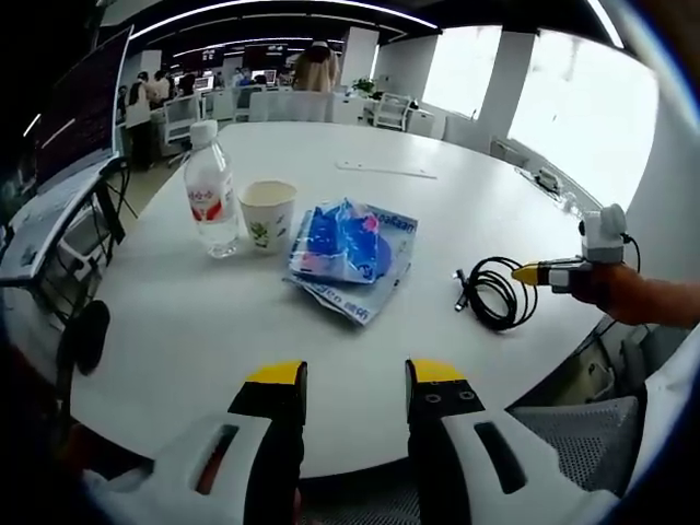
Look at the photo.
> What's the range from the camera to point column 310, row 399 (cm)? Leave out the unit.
17.7
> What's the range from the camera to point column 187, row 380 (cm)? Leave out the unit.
15.7
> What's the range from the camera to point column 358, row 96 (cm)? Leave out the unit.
283.9
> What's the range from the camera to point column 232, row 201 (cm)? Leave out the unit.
24.1
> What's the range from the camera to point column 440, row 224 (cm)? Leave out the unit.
42.6
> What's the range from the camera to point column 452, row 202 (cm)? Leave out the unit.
51.3
